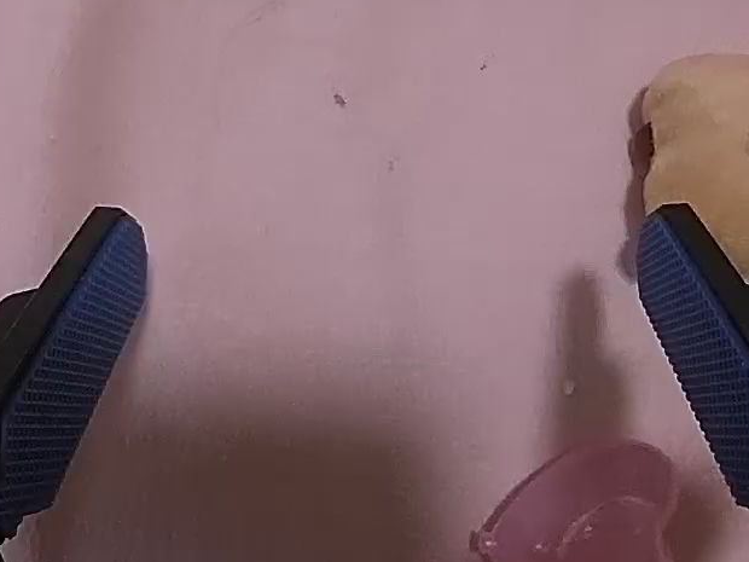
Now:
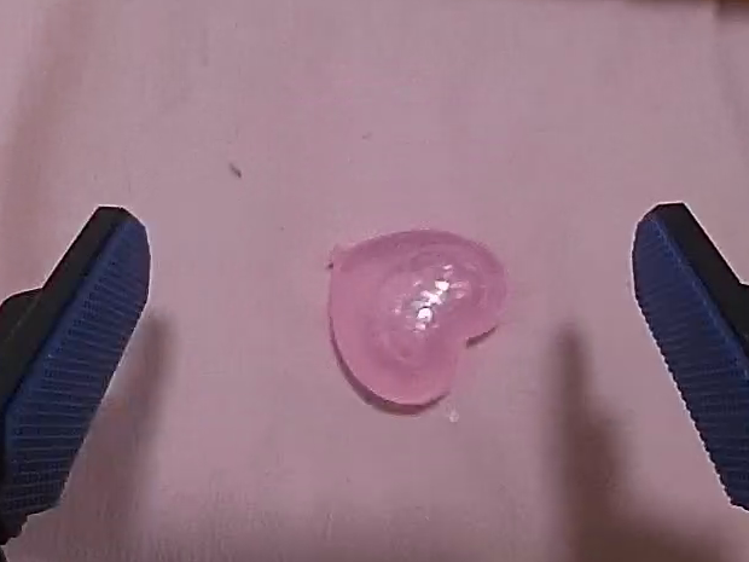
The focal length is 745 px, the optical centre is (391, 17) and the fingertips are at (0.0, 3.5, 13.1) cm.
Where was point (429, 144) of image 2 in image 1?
[541, 81]
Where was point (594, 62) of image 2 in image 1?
[708, 5]
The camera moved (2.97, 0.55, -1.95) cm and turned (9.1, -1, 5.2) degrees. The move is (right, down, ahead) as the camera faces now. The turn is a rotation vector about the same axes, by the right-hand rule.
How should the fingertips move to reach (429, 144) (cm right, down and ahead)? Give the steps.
Match in image 1: (541, 81)
Lens distortion: small
With the camera's turn undone = (541, 81) rotated by (-9.1, 1, -5.2) degrees = (569, 188)
Shift in x = 569 - 429 = 140 px
Pixels from centre = 569 - 391 = 178 px
Depth = (focal length * move right - pixels from centre * move ahead) / shift = (745 * 2.97 - 178 * (-1.95)) / 140 = (2212.65 - (-347.1)) / 140 = 2559.75 / 140 = 18.3 cm
Right of the camera = (x - centre x) * depth / focal length = (429 - 391) * 18.3 / 745 = 0.9 cm
Down from the camera = (y - centre y) * depth / focal length = (144 - 17) * 18.3 / 745 = 3.1 cm
Offset = (right, down, depth) - fingertips = (0.9, 3.1, 18.3) - (0.0, 3.5, 13.1) = (0.9, -0.4, 5.2) cm
Would closing now pinch that exact spot? no
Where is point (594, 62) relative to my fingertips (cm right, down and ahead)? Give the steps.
Match in image 1: (708, 5)
Lens distortion: too large to triangulate
Estimated depth: about 19.9 cm
Right of the camera: about 5.6 cm
Down from the camera: about 1.2 cm
Offset = (right, down, depth) - fingertips = (5.6, 1.2, 19.9) - (0.0, 3.5, 13.1) = (5.6, -2.3, 6.8) cm
Would closing now pinch that exact spot? no
